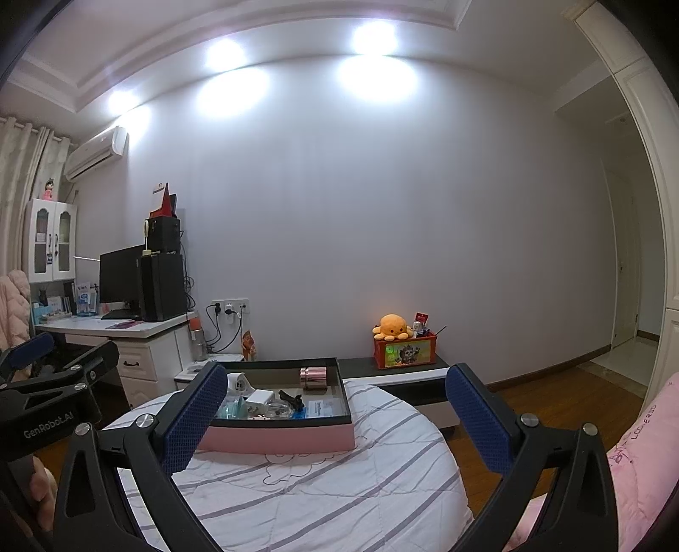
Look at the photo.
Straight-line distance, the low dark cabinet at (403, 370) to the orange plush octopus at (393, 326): 0.24 m.
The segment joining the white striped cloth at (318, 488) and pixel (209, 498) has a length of 0.13 m.
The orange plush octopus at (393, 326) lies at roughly 1.32 m from the camera.
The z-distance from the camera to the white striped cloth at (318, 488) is 0.24 m.
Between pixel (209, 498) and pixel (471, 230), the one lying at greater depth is pixel (471, 230).
